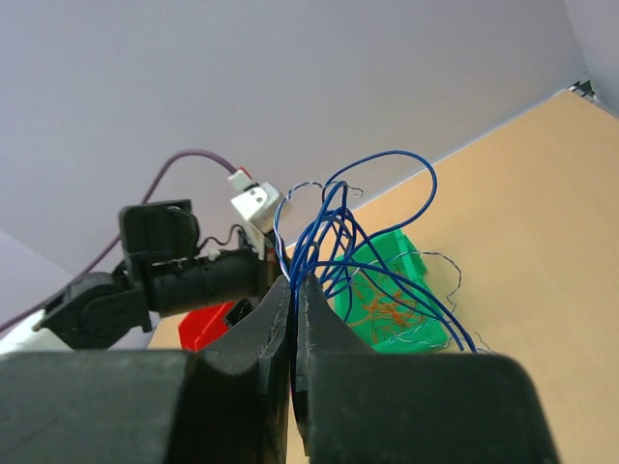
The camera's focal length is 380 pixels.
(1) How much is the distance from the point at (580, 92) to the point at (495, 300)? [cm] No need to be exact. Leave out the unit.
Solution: 42
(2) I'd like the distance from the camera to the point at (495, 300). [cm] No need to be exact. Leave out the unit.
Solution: 46
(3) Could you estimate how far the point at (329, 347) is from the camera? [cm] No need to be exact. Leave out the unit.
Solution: 8
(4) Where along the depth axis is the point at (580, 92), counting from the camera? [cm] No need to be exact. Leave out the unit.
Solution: 63
